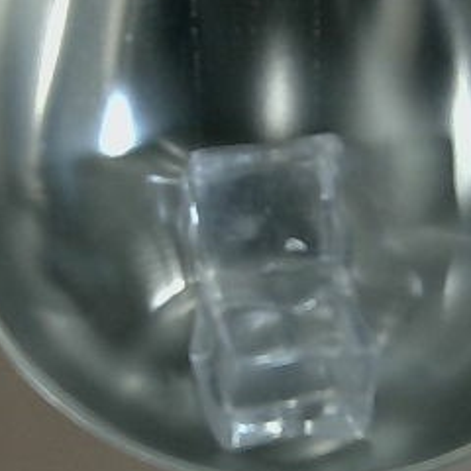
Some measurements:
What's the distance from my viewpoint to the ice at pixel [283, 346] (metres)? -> 0.15
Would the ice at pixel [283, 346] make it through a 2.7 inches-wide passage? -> Yep.
